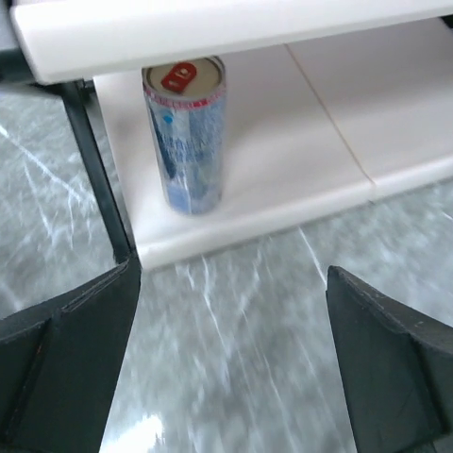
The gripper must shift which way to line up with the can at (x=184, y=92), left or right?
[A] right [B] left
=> [B] left
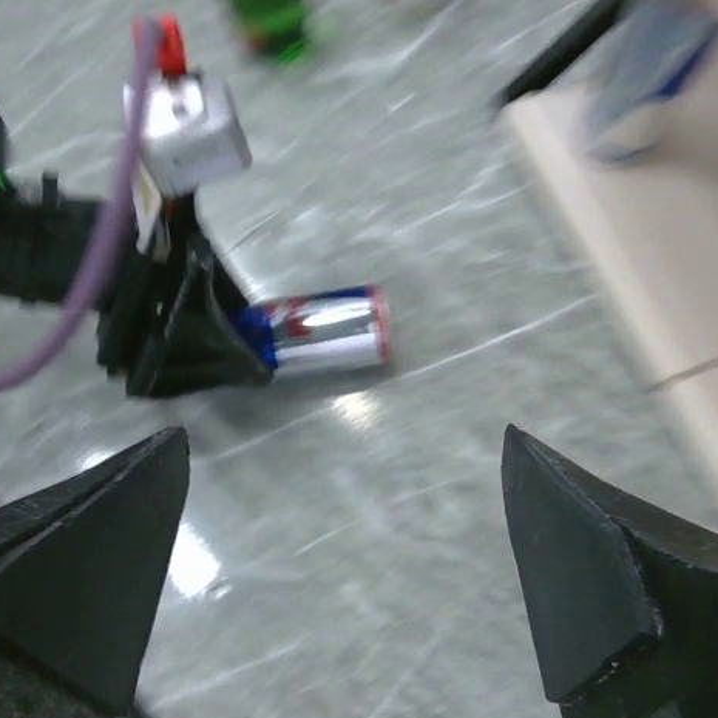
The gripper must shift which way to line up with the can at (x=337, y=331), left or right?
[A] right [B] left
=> [B] left
